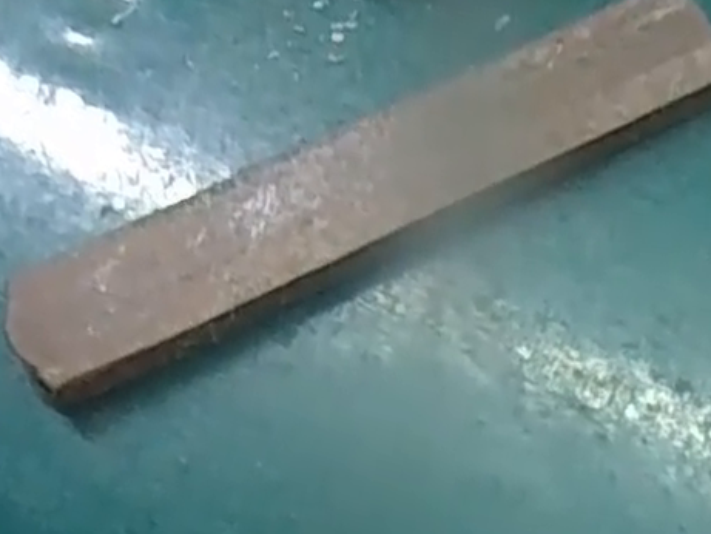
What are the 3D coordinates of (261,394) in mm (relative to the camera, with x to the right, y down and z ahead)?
(-24, 33, 275)

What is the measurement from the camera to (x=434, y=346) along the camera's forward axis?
27.7cm

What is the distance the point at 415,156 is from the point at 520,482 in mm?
88

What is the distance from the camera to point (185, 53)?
0.315 meters

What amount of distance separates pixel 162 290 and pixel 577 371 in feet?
0.351

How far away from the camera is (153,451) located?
270 millimetres

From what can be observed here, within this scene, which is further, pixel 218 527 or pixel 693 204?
pixel 693 204

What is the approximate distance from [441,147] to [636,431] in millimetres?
88

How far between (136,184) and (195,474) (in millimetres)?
84

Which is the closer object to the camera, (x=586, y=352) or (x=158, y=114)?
(x=586, y=352)

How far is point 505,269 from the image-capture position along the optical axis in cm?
28.2

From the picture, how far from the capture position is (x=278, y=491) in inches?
10.35

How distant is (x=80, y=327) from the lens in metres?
0.267

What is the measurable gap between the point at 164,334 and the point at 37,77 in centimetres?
9.7

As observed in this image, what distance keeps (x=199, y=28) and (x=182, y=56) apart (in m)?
0.011

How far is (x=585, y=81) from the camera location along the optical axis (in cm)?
28.6

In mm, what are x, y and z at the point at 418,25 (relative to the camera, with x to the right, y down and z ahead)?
(19, -71, 315)

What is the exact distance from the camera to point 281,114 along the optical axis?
1.000 feet

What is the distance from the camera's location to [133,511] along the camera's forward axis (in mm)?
262

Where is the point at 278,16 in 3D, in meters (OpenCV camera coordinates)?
(-0.023, -0.074, 0.318)
